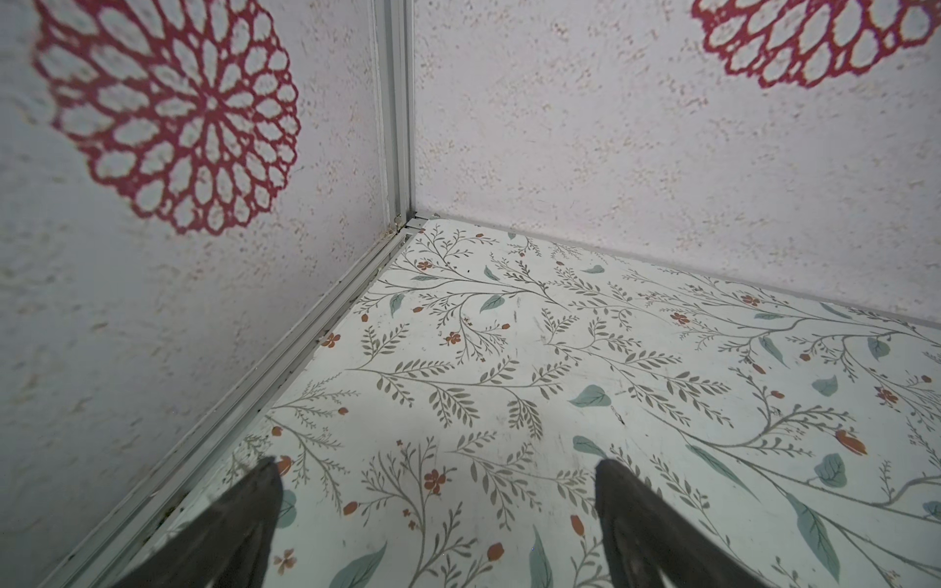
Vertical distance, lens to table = 215 millimeters.
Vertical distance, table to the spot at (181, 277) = 66 millimeters.
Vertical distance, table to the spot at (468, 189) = 24 millimeters.
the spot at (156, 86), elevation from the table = 176 millimeters.
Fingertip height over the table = 116 millimeters.
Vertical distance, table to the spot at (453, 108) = 119 millimeters.
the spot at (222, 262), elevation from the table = 58 millimeters.
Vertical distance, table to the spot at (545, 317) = 0 millimeters.
